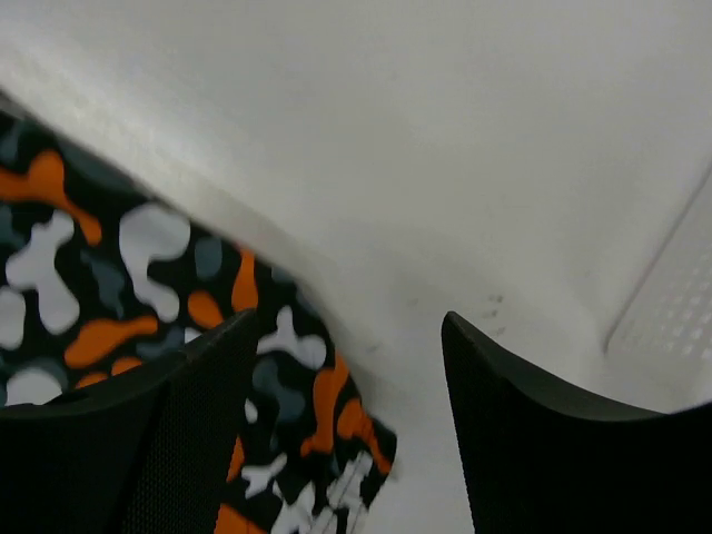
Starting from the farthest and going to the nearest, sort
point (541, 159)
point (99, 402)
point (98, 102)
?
1. point (541, 159)
2. point (98, 102)
3. point (99, 402)

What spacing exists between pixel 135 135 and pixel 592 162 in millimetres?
288

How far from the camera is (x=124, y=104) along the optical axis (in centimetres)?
22.9

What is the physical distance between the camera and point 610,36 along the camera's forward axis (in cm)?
29.4

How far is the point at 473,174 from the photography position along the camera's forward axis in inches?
11.08

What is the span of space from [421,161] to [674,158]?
0.198 meters

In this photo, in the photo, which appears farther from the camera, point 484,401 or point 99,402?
point 484,401

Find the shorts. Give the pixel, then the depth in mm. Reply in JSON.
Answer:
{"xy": [132, 256], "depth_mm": 235}

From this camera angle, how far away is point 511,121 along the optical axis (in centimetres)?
28.4

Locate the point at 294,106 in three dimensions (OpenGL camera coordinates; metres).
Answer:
(-0.039, 0.092, -0.250)

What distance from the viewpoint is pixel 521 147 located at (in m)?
0.287

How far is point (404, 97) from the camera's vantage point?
265 mm

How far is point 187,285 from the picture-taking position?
240 millimetres

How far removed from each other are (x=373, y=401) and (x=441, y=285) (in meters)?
0.087

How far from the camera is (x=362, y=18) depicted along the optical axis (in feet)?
0.834

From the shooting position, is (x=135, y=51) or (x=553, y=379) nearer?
(x=553, y=379)

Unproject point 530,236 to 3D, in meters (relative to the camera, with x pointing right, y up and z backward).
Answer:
(0.113, 0.021, -0.296)
